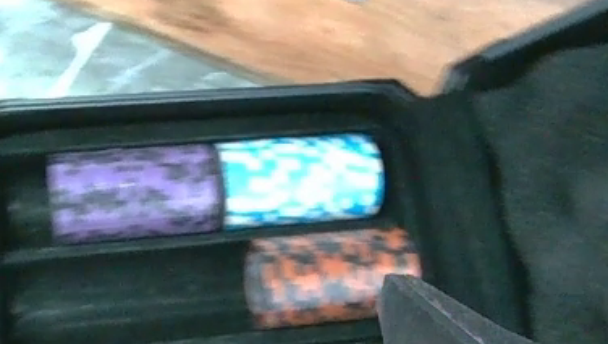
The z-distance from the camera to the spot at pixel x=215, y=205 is 30 centimetres.
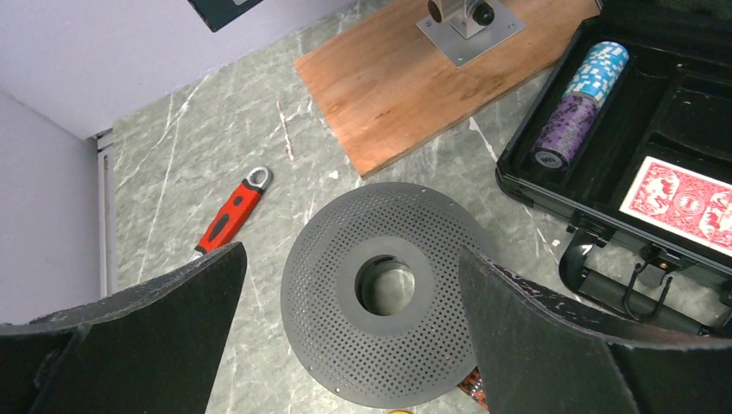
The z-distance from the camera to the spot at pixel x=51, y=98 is 55 centimetres.
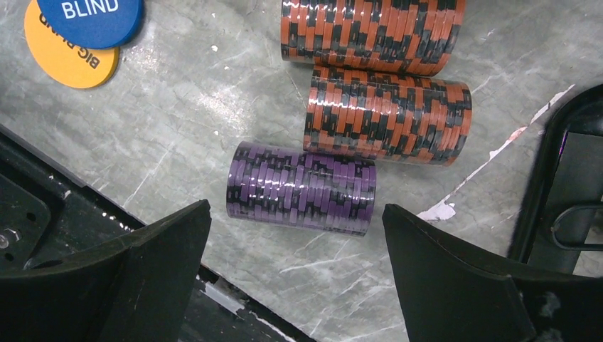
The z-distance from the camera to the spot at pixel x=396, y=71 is 13 centimetres.
